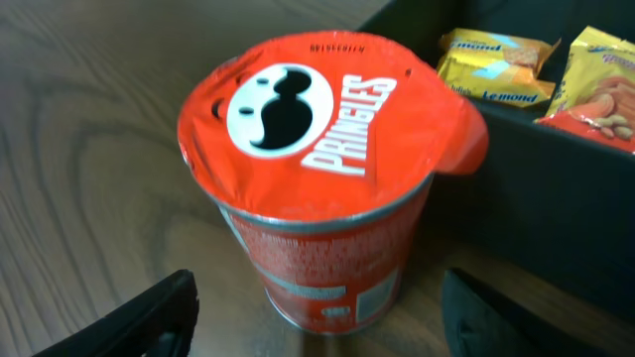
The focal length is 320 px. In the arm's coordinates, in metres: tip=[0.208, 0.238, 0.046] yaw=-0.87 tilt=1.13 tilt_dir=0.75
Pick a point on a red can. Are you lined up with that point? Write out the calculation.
Red can: at (324, 123)
Where the gripper would land if lowered vertically: (313, 295)
Error right in the image ≈ 0.008 m
Error up in the image ≈ 0.028 m
Image right, in the arm's axes = (cos(yaw), sin(yaw)) = (cos(-0.87), sin(-0.87)) = (0.645, -0.764)
Image up, in the arm's axes = (-sin(yaw), cos(yaw)) = (0.764, 0.645)
Move = error right × image right + error up × image up = 0.008 × (0.645, -0.764) + 0.028 × (0.764, 0.645) = (0.027, 0.012) m
Goal = tip + move = (0.208, 0.238) + (0.027, 0.012) = (0.235, 0.250) m
Length of the move = √(0.027² + 0.012²) = 0.030 m
Lined up (within 0.02 m)? 0.030 ≥ 0.02, so no
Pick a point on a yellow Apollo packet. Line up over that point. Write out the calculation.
Yellow Apollo packet: at (490, 63)
Where the gripper would land if lowered vertically: (313, 295)
Error right in the image ≈ 0.108 m
Error up in the image ≈ 0.150 m
Image right, in the arm's axes = (cos(yaw), sin(yaw)) = (cos(-0.87), sin(-0.87)) = (0.645, -0.764)
Image up, in the arm's axes = (-sin(yaw), cos(yaw)) = (0.764, 0.645)
Move = error right × image right + error up × image up = 0.108 × (0.645, -0.764) + 0.150 × (0.764, 0.645) = (0.184, 0.014) m
Goal = tip + move = (0.208, 0.238) + (0.184, 0.014) = (0.392, 0.252) m
Length of the move = √(0.184² + 0.014²) = 0.185 m
Already lined up (within 0.02 m)? 0.185 ≥ 0.02, so no
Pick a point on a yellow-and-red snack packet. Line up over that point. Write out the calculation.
Yellow-and-red snack packet: at (591, 109)
Where the gripper would land if lowered vertically: (313, 295)
Error right in the image ≈ 0.140 m
Error up in the image ≈ 0.098 m
Image right, in the arm's axes = (cos(yaw), sin(yaw)) = (cos(-0.87), sin(-0.87)) = (0.645, -0.764)
Image up, in the arm's axes = (-sin(yaw), cos(yaw)) = (0.764, 0.645)
Move = error right × image right + error up × image up = 0.140 × (0.645, -0.764) + 0.098 × (0.764, 0.645) = (0.165, -0.044) m
Goal = tip + move = (0.208, 0.238) + (0.165, -0.044) = (0.373, 0.194) m
Length of the move = √(0.165² + (-0.044)²) = 0.171 m
Already lined up (within 0.02 m)? 0.171 ≥ 0.02, so no
